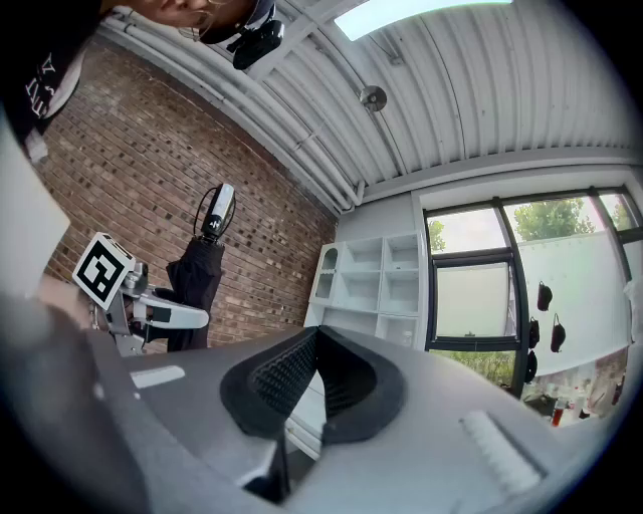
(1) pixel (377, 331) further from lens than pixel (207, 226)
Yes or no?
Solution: yes
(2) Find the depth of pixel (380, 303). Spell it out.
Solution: thirty-nine inches
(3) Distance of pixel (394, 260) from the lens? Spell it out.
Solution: fifty-one inches
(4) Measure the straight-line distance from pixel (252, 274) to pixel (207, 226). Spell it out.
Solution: forty-one inches
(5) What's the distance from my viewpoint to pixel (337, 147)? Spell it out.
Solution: sixty inches
